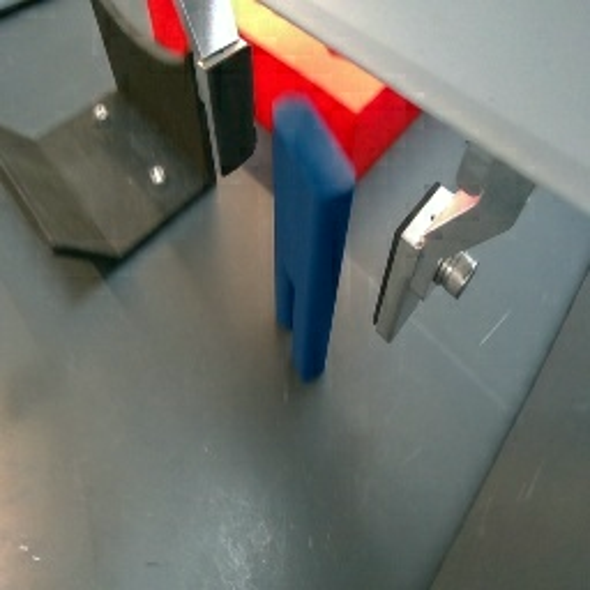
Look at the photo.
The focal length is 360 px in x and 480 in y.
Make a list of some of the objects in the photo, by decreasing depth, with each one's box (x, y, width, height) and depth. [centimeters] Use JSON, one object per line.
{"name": "black metal bracket", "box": [0, 0, 214, 260], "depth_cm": 24.6}
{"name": "red box", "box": [148, 0, 271, 177], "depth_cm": 21.8}
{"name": "blue plastic block", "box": [272, 97, 83, 283], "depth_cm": 11.2}

